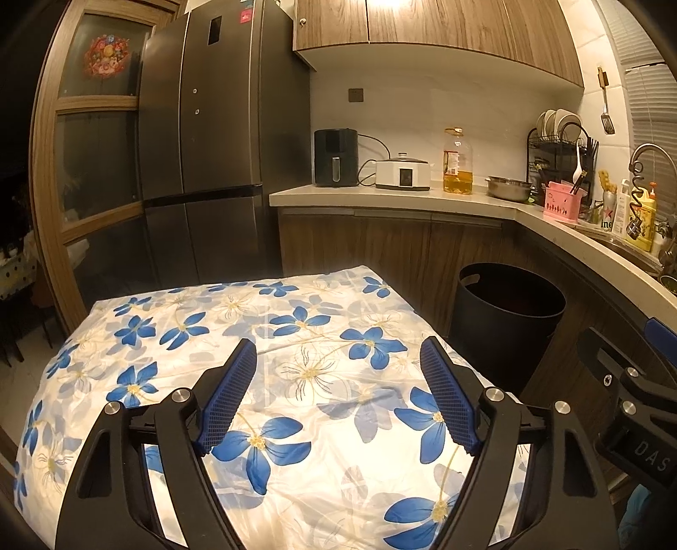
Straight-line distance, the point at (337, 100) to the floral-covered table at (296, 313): 1.346 m.
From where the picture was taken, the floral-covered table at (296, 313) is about 0.460 m away.
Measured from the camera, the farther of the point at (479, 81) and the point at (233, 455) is the point at (479, 81).
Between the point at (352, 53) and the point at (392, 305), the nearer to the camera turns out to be the point at (392, 305).
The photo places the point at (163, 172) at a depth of 0.924 m.
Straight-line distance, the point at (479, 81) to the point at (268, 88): 1.166 m.
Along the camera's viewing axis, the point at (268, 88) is 0.828 m out.
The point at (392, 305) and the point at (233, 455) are 0.391 m apart.
